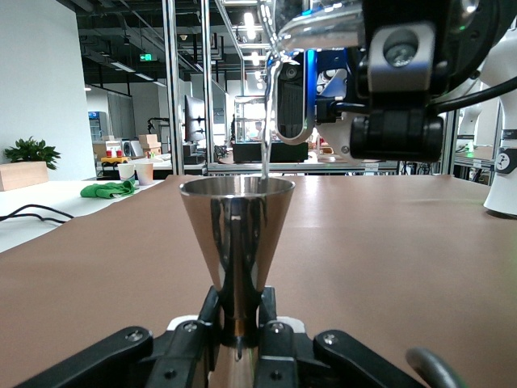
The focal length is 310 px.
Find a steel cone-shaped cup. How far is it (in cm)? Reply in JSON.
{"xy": [236, 212], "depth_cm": 11.2}
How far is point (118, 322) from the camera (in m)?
0.319
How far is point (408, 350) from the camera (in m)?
0.260
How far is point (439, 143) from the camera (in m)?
0.178
